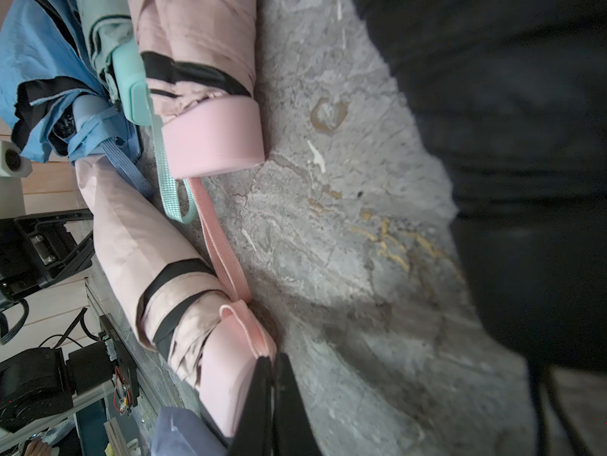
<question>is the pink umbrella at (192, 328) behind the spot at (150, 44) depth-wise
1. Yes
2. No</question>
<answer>1</answer>
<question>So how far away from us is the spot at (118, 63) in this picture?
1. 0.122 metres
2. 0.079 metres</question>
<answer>1</answer>
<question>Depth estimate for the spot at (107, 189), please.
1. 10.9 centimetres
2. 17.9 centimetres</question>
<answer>2</answer>
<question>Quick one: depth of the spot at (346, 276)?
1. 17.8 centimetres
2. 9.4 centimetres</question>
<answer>2</answer>
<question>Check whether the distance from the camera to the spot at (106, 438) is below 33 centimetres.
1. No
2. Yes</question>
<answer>1</answer>
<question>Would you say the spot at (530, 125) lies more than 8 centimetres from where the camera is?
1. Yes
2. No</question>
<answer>2</answer>
